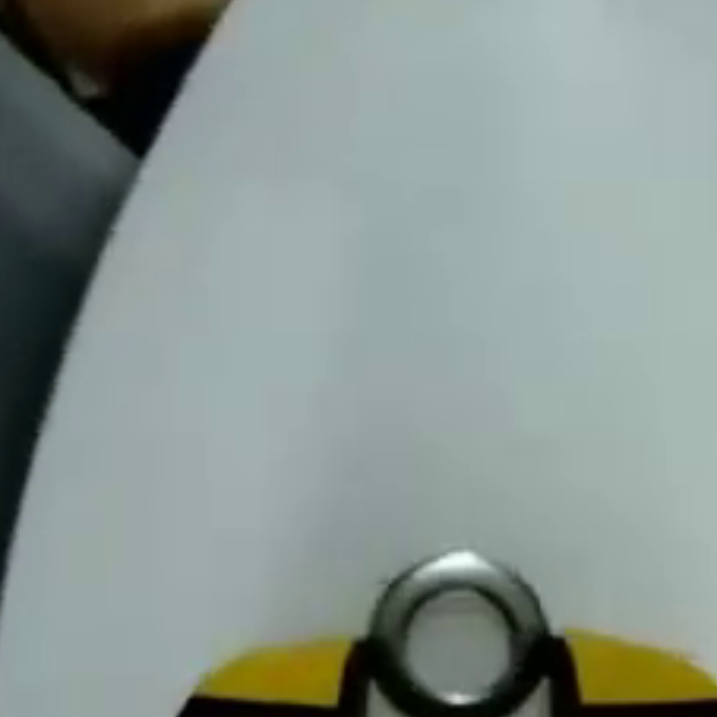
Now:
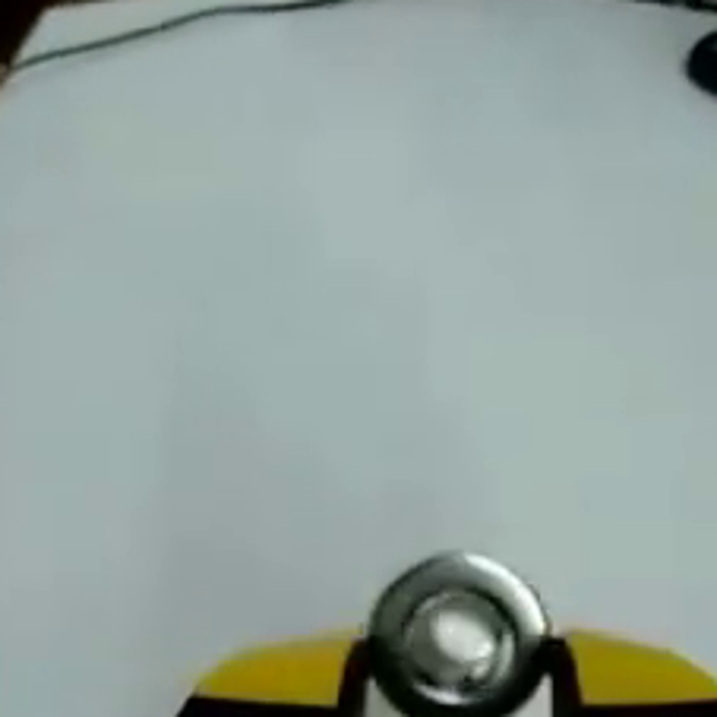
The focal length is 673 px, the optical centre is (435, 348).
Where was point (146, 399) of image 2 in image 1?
[517, 245]
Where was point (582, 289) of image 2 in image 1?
out of view
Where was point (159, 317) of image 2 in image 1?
[518, 156]
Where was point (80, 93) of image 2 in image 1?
out of view
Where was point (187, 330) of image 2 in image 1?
[559, 170]
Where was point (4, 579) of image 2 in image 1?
[304, 479]
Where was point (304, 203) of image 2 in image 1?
[667, 53]
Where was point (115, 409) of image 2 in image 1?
[473, 256]
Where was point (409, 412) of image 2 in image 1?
out of view
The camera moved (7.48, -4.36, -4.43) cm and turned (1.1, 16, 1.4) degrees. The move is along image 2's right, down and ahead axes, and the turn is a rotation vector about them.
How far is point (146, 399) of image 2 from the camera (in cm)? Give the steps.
In image 1: (517, 245)
Lens distortion: too large to triangulate
Estimated depth ≈ 22.7 cm
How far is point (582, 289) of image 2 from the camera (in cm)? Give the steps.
In image 1: out of view, so can't triangulate
Estimated depth ≈ 27.2 cm
